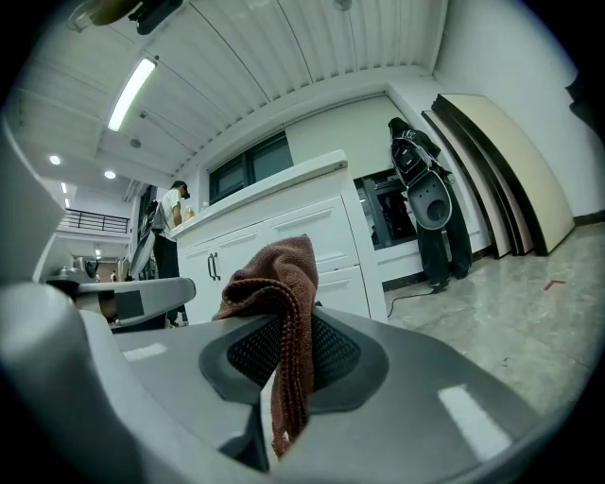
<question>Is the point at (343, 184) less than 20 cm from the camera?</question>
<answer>No</answer>
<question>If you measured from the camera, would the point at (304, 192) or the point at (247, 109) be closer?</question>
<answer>point at (304, 192)</answer>
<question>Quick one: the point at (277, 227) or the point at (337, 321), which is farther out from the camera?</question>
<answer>point at (277, 227)</answer>
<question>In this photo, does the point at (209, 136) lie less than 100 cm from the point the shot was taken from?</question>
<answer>No</answer>
